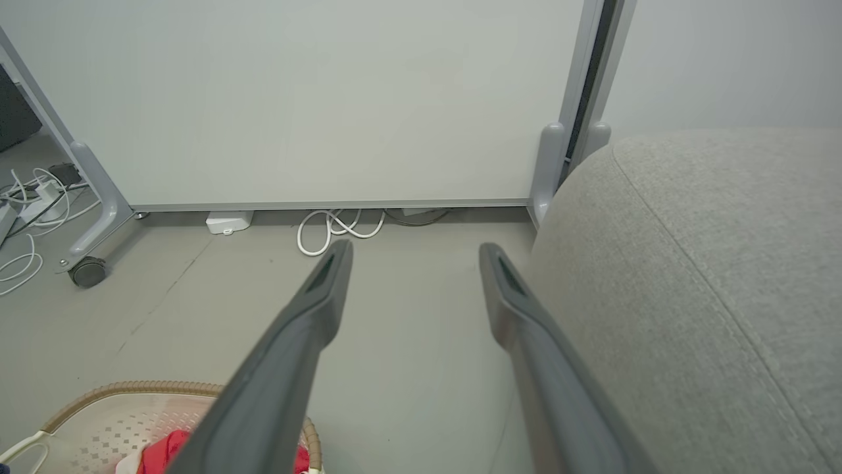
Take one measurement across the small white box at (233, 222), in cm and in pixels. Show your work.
Real size: about 9.8 cm
Opposite edges: (206, 223), (250, 222)
Size in pixels = sqrt((250 - 206)^2 + (223 - 222)^2) = 44 px
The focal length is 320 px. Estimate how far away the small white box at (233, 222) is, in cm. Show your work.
Distance = focal length * real size / size in pixels = 320 * 9.8 / 44 = 71.3 cm
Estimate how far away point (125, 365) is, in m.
0.516
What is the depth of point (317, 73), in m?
0.535
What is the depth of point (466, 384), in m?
0.476
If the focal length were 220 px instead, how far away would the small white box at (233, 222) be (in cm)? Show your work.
Distance = focal length * real size / size in pixels = 220 * 9.8 / 44 = 49.0 cm
